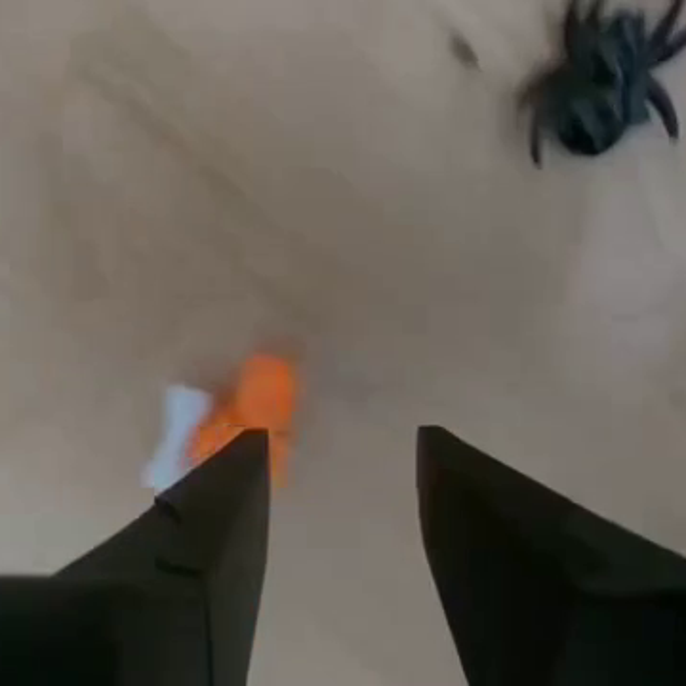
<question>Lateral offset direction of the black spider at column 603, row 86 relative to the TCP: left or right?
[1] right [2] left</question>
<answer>1</answer>
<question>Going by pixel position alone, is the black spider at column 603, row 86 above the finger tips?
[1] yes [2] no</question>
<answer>1</answer>
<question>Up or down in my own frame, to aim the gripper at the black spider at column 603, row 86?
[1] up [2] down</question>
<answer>1</answer>
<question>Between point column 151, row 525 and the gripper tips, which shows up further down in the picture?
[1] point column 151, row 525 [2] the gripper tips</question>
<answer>1</answer>
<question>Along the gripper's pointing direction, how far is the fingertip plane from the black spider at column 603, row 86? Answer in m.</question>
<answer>0.025 m</answer>
